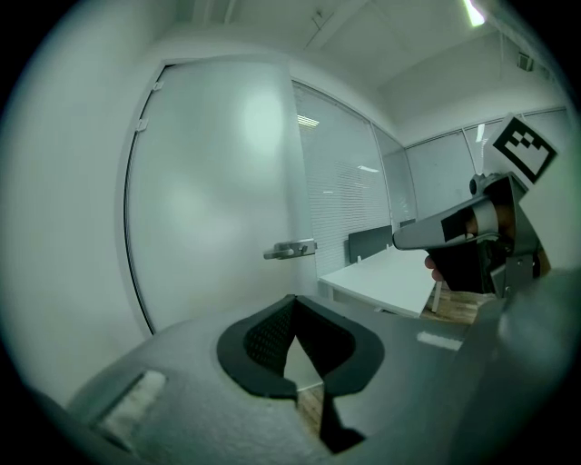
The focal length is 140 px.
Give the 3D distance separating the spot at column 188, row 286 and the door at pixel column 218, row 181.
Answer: 0.516 m
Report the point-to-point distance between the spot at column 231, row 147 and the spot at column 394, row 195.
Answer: 1.800 m
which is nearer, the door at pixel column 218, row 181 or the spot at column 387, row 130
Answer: the door at pixel column 218, row 181
